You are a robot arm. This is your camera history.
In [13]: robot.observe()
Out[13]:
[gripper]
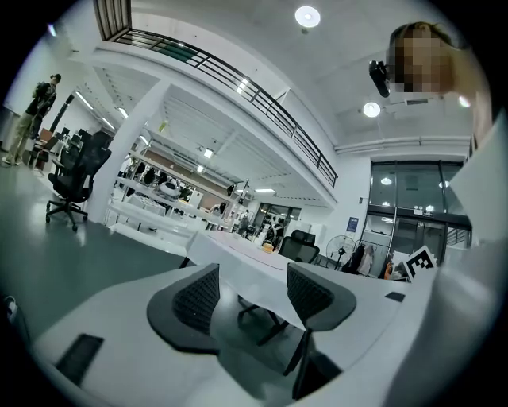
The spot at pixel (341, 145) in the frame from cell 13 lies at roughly 3.91 m from the camera.
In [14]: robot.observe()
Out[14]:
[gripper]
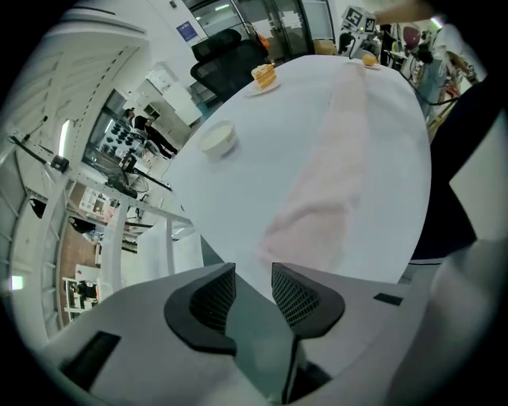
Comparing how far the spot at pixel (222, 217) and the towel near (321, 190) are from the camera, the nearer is the towel near (321, 190).
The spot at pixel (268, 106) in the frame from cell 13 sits 2.36 m from the camera.
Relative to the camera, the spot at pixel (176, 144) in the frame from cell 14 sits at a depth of 2.83 m.
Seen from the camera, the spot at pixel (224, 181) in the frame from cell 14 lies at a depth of 0.24 m.
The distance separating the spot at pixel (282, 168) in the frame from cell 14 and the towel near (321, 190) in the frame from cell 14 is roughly 0.08 m.
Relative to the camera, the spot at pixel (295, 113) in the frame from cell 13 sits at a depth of 2.97 m.
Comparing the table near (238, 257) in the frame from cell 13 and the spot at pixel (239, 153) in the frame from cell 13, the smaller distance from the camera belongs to the table near (238, 257) in the frame from cell 13.
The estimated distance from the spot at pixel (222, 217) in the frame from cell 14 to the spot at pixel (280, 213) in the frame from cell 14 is 0.10 m.
